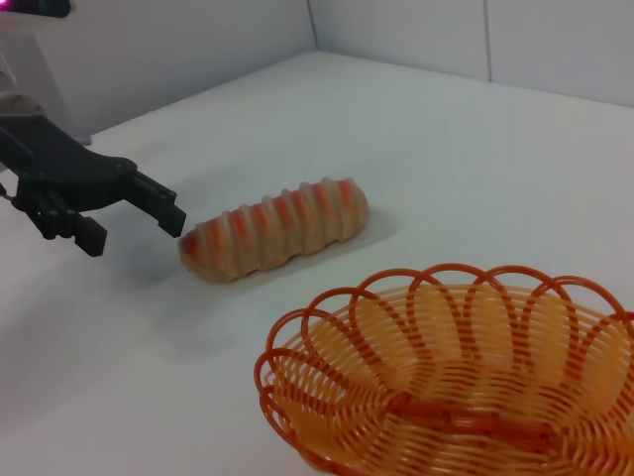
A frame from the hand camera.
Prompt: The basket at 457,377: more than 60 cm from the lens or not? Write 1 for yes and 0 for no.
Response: 0

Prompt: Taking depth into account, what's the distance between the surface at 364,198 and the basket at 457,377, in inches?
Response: 7.4 in

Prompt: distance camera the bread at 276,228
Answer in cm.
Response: 44.9 cm

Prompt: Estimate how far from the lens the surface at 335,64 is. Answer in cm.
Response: 93.2 cm

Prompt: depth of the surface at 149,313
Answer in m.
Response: 0.454 m

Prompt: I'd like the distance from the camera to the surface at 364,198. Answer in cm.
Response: 47.3 cm

